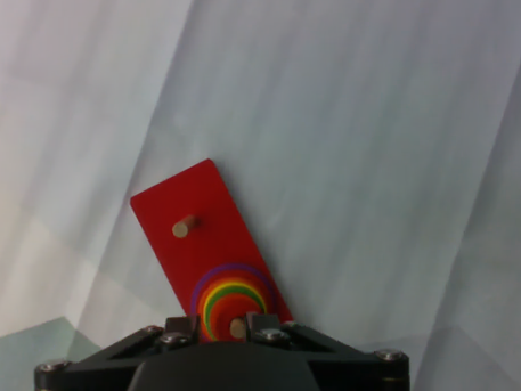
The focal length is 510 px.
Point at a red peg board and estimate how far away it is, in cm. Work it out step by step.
Pixel: (190, 195)
Opposite edges: (168, 279), (251, 238)
Apparent size = √((251 - 168)² + (279 - 238)²) = 93 px
Actual size ≈ 5.8 cm
Depth = focal length × actual size / apparent size = 510 × 5.8 / 93 = 31.8 cm
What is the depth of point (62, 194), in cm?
33.2
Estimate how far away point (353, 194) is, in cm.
33.8
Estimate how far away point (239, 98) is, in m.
0.336
